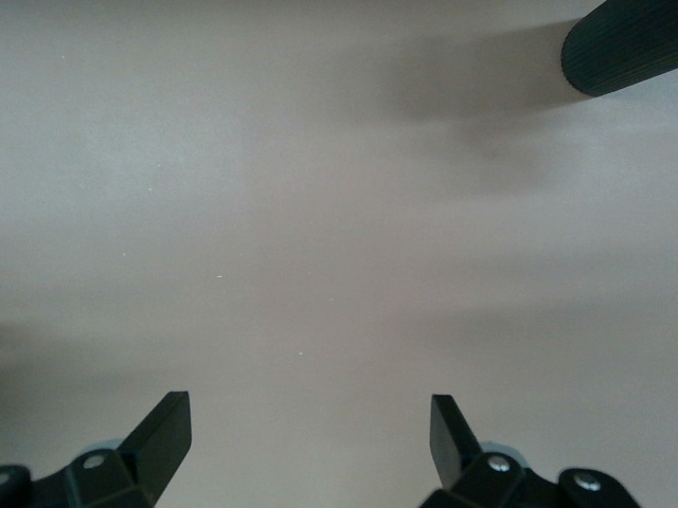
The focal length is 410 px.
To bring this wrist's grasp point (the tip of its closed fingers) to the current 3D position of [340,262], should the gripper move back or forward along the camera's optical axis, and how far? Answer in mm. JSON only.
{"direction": "forward", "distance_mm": 381}

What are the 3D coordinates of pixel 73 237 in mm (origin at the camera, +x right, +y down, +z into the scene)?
(-358, -24, 543)

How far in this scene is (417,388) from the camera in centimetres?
57.4

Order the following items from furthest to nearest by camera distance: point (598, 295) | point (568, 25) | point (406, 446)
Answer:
point (406, 446), point (598, 295), point (568, 25)

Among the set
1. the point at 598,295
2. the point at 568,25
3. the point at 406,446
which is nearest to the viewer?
the point at 568,25

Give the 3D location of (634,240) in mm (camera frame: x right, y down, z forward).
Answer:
(386, -20, 536)

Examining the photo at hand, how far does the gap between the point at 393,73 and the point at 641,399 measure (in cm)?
56.4

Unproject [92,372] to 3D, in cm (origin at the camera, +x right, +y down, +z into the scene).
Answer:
(-35.3, 16.5, 57.6)

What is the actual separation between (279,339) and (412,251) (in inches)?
8.56

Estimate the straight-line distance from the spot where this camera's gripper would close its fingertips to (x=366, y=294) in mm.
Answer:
390

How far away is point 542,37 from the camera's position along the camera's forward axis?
0.495 meters

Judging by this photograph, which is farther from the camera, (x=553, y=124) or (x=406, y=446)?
(x=406, y=446)

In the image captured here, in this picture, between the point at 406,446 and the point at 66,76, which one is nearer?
the point at 66,76

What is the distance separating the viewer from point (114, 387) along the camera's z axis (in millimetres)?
580

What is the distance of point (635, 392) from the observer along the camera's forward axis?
57.1 cm

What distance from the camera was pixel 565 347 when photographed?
56.1cm

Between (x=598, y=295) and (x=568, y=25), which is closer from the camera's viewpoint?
(x=568, y=25)

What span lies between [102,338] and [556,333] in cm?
62.9

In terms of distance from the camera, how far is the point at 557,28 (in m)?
0.494

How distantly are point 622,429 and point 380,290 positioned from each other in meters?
0.405

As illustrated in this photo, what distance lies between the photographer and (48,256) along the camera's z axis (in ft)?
1.797

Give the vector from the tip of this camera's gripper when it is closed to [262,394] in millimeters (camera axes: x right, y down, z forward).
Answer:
(-102, 137, 415)

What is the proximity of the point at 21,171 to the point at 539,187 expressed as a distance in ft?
2.207

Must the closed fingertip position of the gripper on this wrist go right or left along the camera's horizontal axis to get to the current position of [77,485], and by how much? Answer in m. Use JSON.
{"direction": "left", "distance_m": 0.053}

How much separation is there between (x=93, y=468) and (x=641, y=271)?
0.640m

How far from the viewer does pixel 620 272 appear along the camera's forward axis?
1.781 feet

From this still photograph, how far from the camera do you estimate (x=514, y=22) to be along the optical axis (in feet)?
1.617
